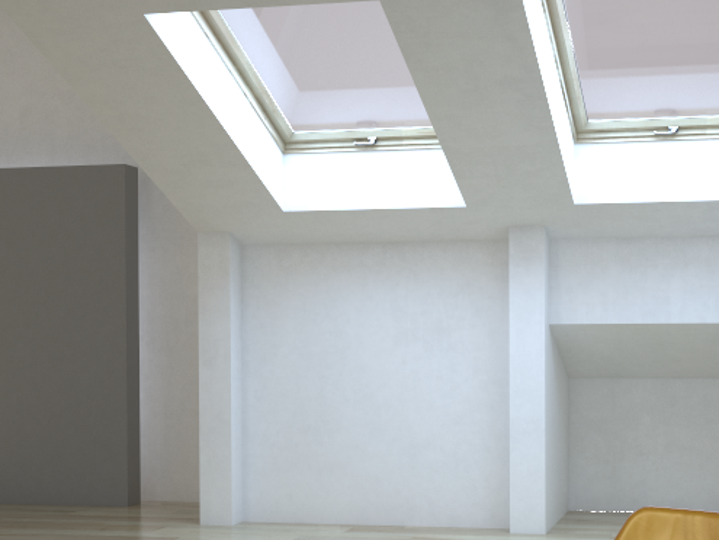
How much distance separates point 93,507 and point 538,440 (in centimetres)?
314

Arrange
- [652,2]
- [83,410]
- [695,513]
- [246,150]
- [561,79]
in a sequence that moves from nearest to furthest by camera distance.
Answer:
[695,513] → [652,2] → [561,79] → [246,150] → [83,410]

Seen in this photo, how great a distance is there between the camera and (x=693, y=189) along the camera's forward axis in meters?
6.68

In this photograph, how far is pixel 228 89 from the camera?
6603 mm

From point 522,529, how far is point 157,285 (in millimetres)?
3186

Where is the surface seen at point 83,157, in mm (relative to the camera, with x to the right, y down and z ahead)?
(-1870, -757, 9075)

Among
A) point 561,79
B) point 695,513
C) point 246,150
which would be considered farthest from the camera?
point 246,150

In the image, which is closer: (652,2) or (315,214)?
(652,2)

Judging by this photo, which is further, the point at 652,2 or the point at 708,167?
the point at 708,167

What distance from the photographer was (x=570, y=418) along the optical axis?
8.02 m

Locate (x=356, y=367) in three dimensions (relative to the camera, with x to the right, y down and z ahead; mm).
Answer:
(-15, 576, 7564)

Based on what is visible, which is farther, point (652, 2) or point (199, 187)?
point (199, 187)

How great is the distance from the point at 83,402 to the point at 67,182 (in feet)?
4.78

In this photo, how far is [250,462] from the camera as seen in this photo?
25.3ft

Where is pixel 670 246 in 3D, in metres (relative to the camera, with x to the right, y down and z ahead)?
(1.73, -0.14, 7.08)

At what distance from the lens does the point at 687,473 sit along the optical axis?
7.80 metres

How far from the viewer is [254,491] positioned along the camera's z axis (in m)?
7.71

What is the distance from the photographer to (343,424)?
24.8 feet

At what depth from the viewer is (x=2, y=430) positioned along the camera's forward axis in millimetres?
8801

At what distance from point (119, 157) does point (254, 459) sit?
8.16ft

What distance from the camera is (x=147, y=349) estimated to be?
29.1ft

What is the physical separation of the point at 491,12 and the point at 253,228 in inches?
103

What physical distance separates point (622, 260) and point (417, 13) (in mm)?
2315
